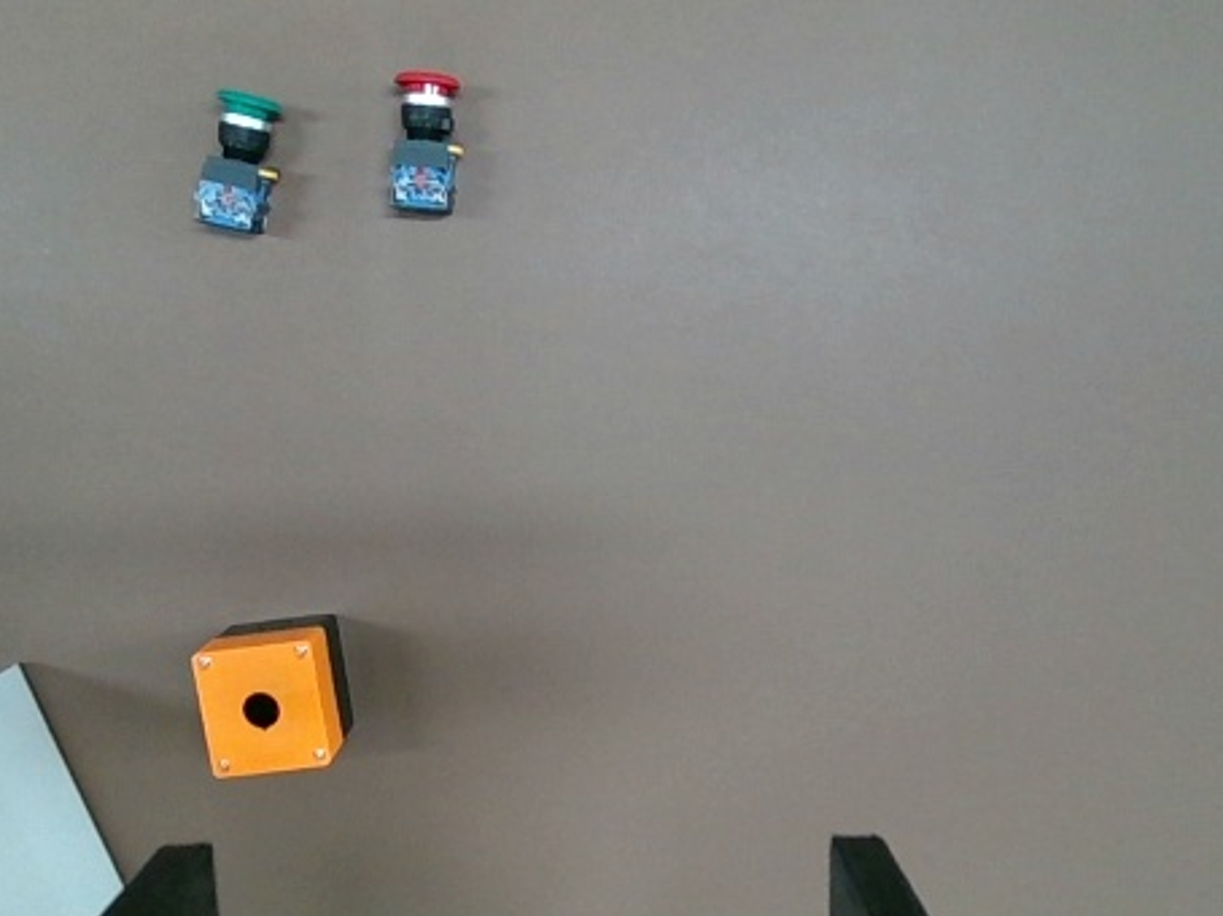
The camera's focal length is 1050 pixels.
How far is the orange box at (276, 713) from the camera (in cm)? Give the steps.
Physical size ≈ 8.7 cm
Edge pixels: (261, 624), (285, 767)
Size in the image = sqrt((285 - 261)^2 + (767 - 624)^2) = 145 px
Depth = focal length * physical size / size in the image = 1050 * 8.7 / 145 = 63.0 cm
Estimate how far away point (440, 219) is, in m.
0.636
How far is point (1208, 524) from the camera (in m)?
0.655
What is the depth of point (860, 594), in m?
0.665
